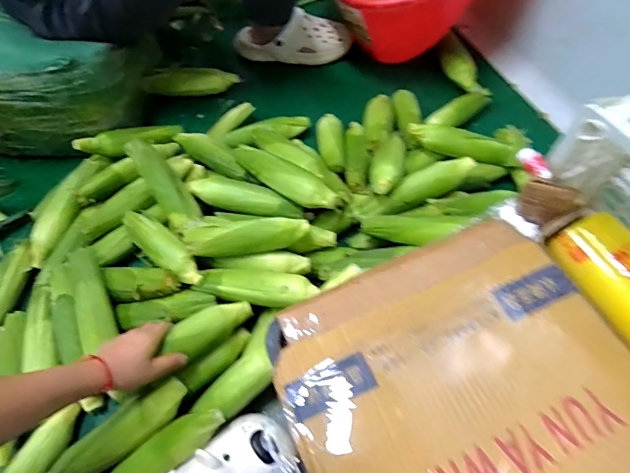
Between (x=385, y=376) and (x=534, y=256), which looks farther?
(x=534, y=256)

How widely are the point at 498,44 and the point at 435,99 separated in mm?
194

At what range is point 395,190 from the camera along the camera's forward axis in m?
0.774

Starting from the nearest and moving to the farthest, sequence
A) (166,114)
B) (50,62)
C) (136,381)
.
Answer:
(136,381), (50,62), (166,114)

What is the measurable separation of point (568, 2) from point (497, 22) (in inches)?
12.67

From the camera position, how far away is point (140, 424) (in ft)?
1.908

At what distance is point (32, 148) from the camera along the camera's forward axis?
0.880 meters

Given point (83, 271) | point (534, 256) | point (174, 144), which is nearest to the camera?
point (534, 256)

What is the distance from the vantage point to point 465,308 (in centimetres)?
44.7

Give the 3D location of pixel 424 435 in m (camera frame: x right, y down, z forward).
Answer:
(0.097, 0.177, 0.389)

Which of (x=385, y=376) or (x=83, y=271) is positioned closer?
(x=385, y=376)

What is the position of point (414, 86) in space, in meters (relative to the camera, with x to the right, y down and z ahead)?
(0.260, -0.395, 1.121)

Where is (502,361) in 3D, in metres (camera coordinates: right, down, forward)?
(0.178, 0.120, 0.420)

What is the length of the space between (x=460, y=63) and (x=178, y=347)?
884 millimetres

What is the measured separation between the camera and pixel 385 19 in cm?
90.0

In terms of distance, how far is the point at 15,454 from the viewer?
0.594 metres

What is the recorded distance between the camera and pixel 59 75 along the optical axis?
73.2 centimetres

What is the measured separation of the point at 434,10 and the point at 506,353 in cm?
73.7

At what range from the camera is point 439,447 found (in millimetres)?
384

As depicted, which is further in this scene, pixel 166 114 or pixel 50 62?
pixel 166 114

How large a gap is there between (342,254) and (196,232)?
0.251m

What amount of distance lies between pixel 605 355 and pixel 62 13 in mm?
977

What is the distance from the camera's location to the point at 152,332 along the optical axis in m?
0.588
